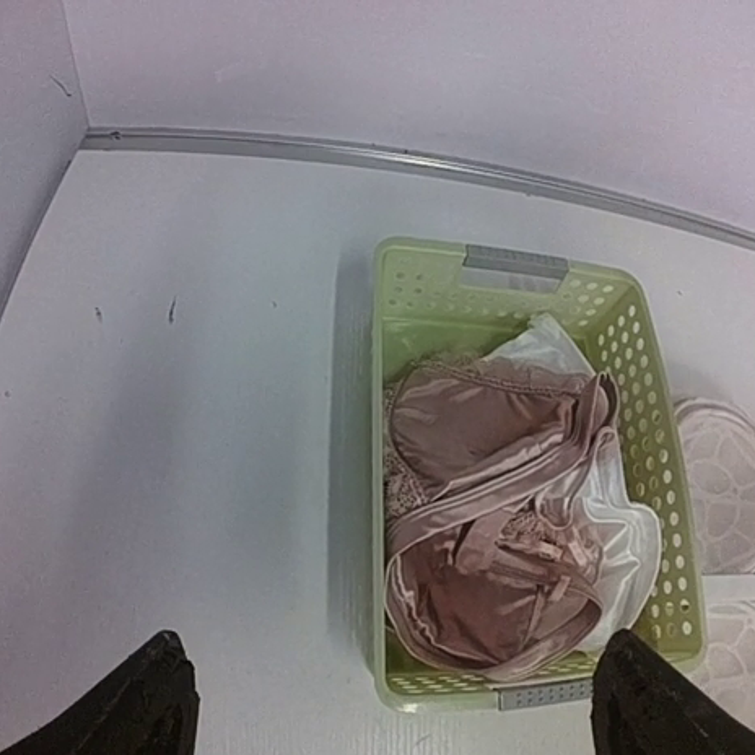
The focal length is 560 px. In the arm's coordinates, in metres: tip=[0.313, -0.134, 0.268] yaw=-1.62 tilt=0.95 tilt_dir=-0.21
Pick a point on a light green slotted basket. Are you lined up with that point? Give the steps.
Light green slotted basket: pixel (445, 296)
Where the gripper would land if lowered straight down: (308, 657)
Error right in the image ≈ 0.083 m
Error up in the image ≈ 0.252 m
Image right, in the arm's axes = (cos(yaw), sin(yaw)) = (cos(-1.62), sin(-1.62)) = (-0.049, -0.999)
Image up, in the arm's axes = (-sin(yaw), cos(yaw)) = (0.999, -0.049)
Move = error right × image right + error up × image up = 0.083 × (-0.049, -0.999) + 0.252 × (0.999, -0.049) = (0.248, -0.095) m
Goal = tip + move = (0.313, -0.134) + (0.248, -0.095) = (0.561, -0.229) m
Distance to move = √(0.248² + (-0.095)²) = 0.266 m
Lined up (within 0.02 m)? 0.266 ≥ 0.02, so no
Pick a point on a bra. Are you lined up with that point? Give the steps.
Bra: pixel (492, 487)
Where the gripper would land if lowered straight down: (308, 657)
Error right in the image ≈ 0.090 m
Error up in the image ≈ 0.093 m
Image right, in the arm's axes = (cos(yaw), sin(yaw)) = (cos(-1.62), sin(-1.62)) = (-0.049, -0.999)
Image up, in the arm's axes = (-sin(yaw), cos(yaw)) = (0.999, -0.049)
Move = error right × image right + error up × image up = 0.090 × (-0.049, -0.999) + 0.093 × (0.999, -0.049) = (0.088, -0.094) m
Goal = tip + move = (0.313, -0.134) + (0.088, -0.094) = (0.401, -0.228) m
Distance to move = √(0.088² + (-0.094)²) = 0.129 m
Lined up (within 0.02 m)? 0.129 ≥ 0.02, so no
